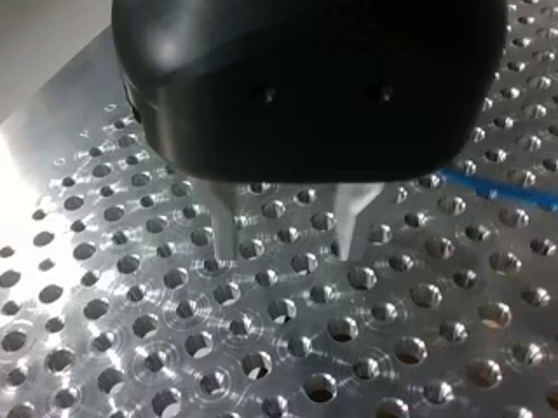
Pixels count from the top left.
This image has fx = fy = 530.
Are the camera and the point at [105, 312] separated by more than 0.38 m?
No

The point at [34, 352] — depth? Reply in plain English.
The camera is 0.169 m from the point at [34, 352].

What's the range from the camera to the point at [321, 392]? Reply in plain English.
The point at [321, 392] sits about 0.151 m away.

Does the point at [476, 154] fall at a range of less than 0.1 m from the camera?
No

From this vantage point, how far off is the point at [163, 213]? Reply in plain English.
Its depth is about 0.205 m.

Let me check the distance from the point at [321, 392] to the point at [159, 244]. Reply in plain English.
approx 0.081 m

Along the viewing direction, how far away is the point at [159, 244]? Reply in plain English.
About 0.194 m.

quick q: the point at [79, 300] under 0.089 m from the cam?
No

